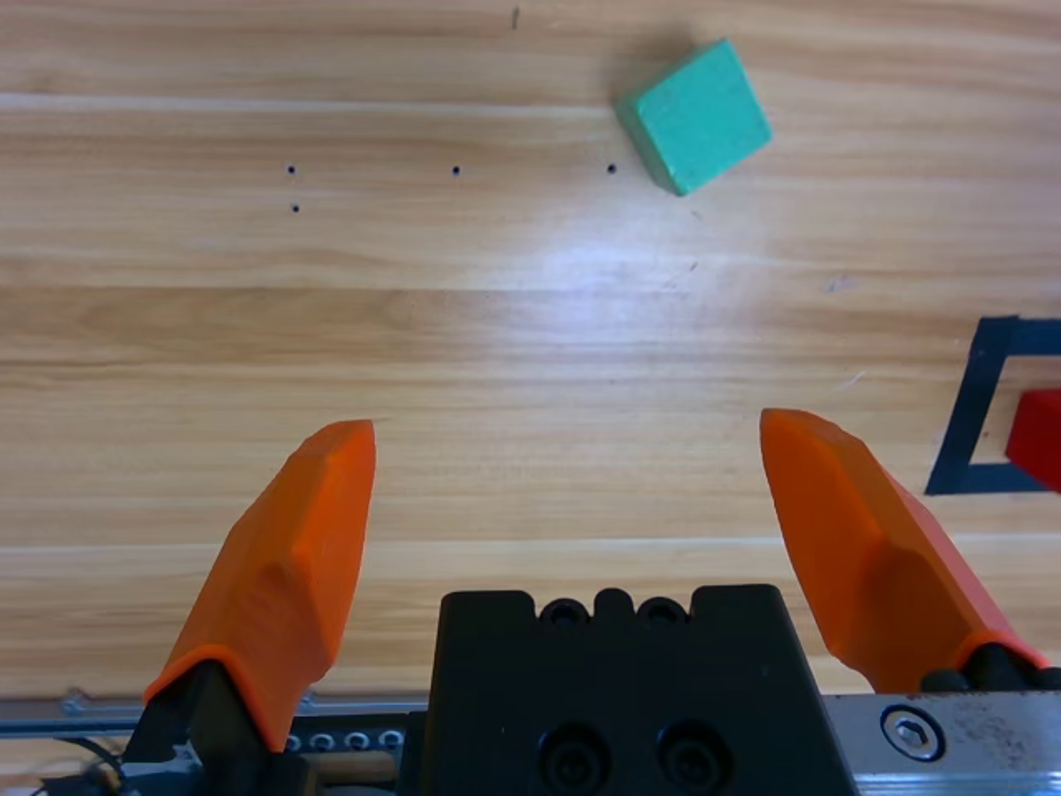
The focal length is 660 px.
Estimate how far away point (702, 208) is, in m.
0.290
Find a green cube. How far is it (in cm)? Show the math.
Location: (695, 116)
Edge pixels: (666, 70), (728, 168)
Span in pixels = √((728 − 666)² + (168 − 70)²) = 116 px
Actual span ≈ 4.2 cm
Distance = focal length × actual span ÷ span in pixels = 660 × 4.2 ÷ 116 = 23.9 cm
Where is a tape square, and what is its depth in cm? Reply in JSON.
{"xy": [982, 407], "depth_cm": 34.0}
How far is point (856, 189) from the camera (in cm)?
29.0
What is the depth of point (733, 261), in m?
0.301
